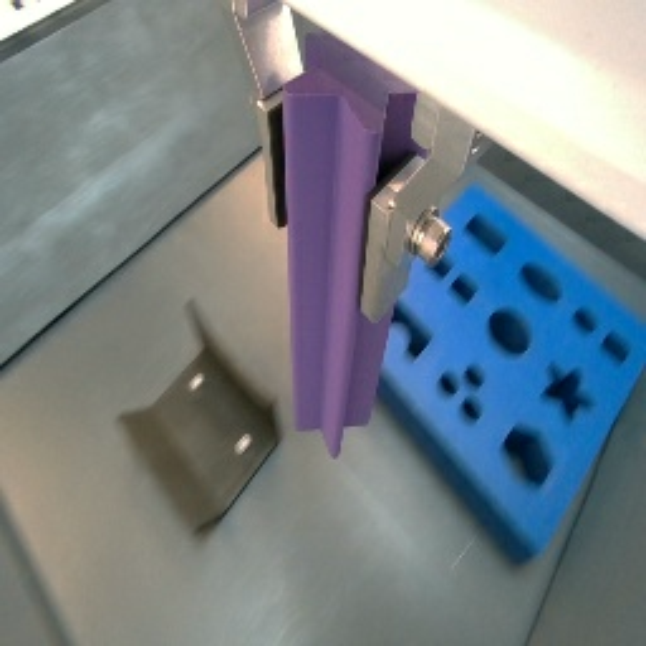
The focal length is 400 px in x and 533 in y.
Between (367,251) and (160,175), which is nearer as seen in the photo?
(367,251)

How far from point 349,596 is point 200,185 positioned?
424 mm

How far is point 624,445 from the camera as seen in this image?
0.384 metres

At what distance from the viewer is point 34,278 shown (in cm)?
45.1

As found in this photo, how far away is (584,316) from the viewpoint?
413mm

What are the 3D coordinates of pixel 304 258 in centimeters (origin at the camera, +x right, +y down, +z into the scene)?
(-0.4, -1.8, 14.4)

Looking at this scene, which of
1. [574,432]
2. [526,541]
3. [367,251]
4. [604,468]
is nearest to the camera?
[367,251]

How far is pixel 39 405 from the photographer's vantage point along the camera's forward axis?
0.423 meters

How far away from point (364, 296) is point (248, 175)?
472mm

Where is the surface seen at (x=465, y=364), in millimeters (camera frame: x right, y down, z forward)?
(147, 31, 385)

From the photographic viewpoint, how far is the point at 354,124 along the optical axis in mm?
110

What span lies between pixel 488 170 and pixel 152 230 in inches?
18.47

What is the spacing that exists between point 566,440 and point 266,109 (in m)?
0.358

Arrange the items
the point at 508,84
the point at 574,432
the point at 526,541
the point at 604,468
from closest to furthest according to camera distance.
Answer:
1. the point at 508,84
2. the point at 526,541
3. the point at 574,432
4. the point at 604,468

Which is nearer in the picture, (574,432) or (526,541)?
(526,541)

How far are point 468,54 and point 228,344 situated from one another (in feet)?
1.348

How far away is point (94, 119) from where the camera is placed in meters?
0.478

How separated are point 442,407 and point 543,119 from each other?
0.328 meters

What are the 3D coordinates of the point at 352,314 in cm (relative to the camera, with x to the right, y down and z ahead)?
(1.3, -0.2, 14.6)

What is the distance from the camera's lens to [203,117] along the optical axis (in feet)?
1.775

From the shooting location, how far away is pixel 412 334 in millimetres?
420

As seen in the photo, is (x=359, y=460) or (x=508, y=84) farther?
(x=359, y=460)

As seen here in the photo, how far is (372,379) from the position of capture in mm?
187
